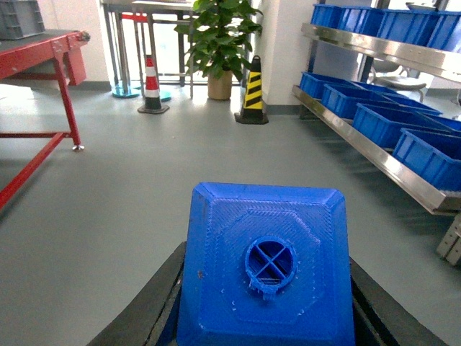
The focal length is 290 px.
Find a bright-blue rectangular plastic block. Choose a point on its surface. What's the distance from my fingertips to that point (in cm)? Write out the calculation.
Where the fingertips would meet: at (261, 246), depth ≈ 10.0 cm
Bright-blue rectangular plastic block: at (266, 277), depth ≈ 6.9 cm
Forward = object depth − fingertip depth = 6.9 − 10.0 = -3.1 cm
Right of the fingertips ≈ -0.1 cm
Down from the fingertips ≈ 0.0 cm
Straight-line distance = √(forward² + right² + down²) = √((-3.1)² + (-0.1)² + 0.0²) = 3.1 cm
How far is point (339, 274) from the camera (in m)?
0.07
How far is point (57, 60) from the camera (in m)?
1.99
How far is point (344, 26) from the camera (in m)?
2.15
